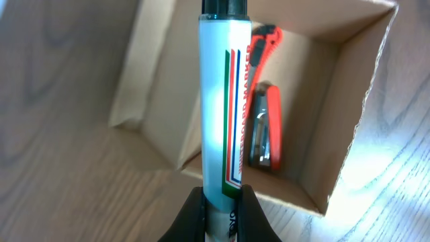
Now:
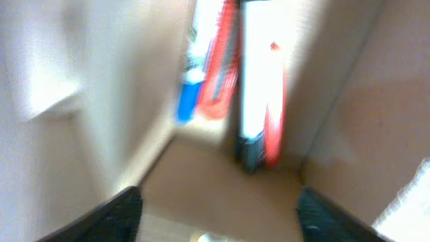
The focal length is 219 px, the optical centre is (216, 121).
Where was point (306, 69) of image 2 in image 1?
[292, 106]
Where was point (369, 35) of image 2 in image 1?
[328, 88]
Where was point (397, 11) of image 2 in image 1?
[338, 74]
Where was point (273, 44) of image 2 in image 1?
[272, 90]
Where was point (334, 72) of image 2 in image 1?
[310, 109]
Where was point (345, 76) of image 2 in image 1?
[317, 112]
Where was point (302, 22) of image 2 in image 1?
[288, 79]
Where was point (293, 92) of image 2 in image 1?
[285, 120]
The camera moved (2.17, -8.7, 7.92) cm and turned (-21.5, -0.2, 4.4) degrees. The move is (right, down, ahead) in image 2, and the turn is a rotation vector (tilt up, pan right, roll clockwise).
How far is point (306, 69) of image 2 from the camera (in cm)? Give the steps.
Same point in image 1: (292, 106)
Lens distortion: small
Corrected for the turn = (292, 106) rotated by (21.5, 0.2, -4.4) degrees = (296, 10)
Disparity in y = 10 - 69 = -59 px
Pixels from centre = 10 - 121 = -111 px
Depth = (focal length · move down - pixels from centre · move ahead) / disparity = (219 · (-8.7) - (-111) · 7.92) / (-59) = (-1905.3 - (-879.12)) / (-59) = -1026.18 / (-59) = 17.4 cm
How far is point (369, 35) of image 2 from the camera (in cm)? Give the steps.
Same point in image 1: (328, 88)
Lens distortion: small
Corrected for the turn = (328, 88) rotated by (21.5, 0.2, -4.4) degrees = (339, -17)
Disparity in y = -17 - 35 = -52 px
Pixels from centre = -17 - 121 = -138 px
Depth = (focal length · move down - pixels from centre · move ahead) / disparity = (219 · (-8.7) - (-138) · 7.92) / (-52) = (-1905.3 - (-1092.96)) / (-52) = -812.34 / (-52) = 15.6 cm
